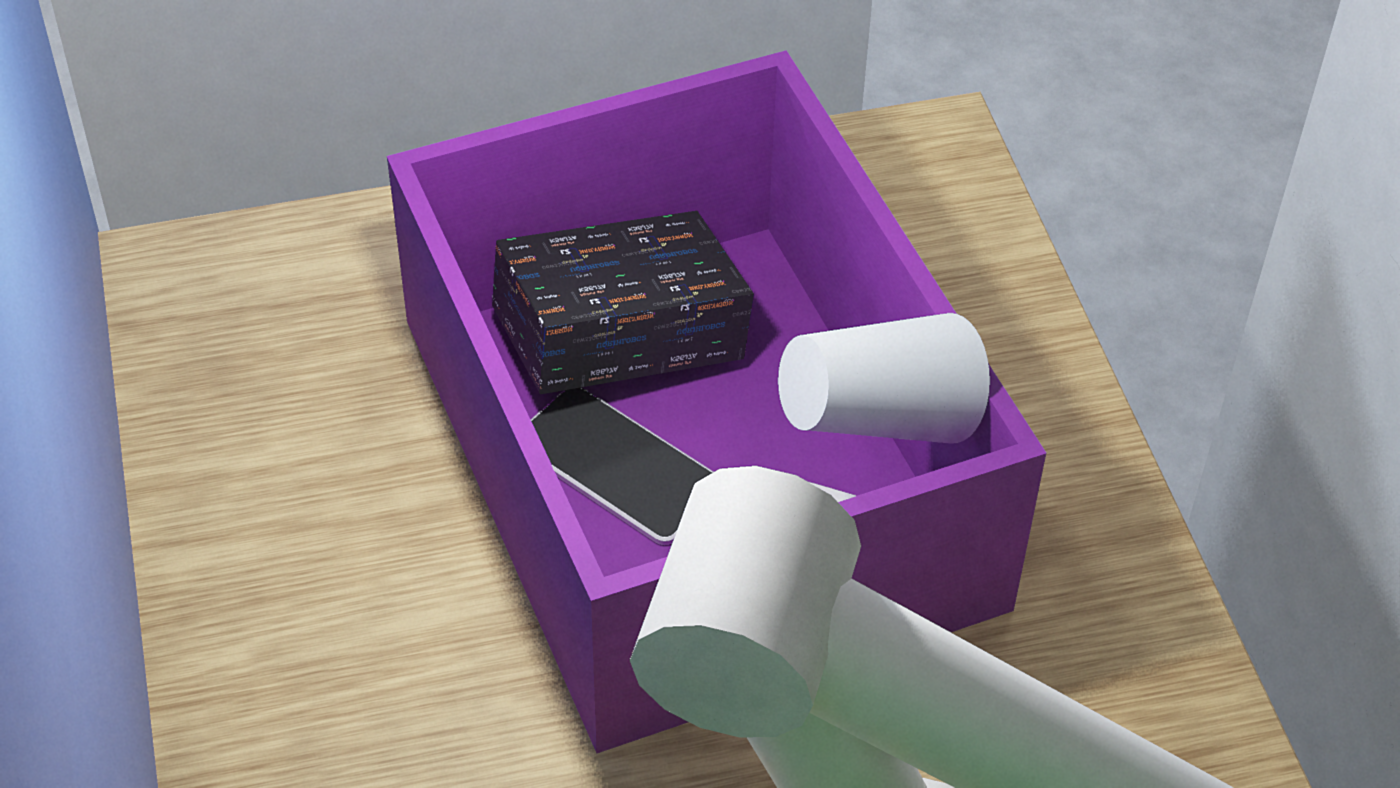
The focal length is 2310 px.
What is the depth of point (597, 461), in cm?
161.8
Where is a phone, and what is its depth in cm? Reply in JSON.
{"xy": [618, 463], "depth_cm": 161.7}
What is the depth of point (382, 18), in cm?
207.5
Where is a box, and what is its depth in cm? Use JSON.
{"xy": [620, 301], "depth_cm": 161.2}
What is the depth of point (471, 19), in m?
2.10
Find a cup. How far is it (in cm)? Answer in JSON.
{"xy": [889, 380], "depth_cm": 142.2}
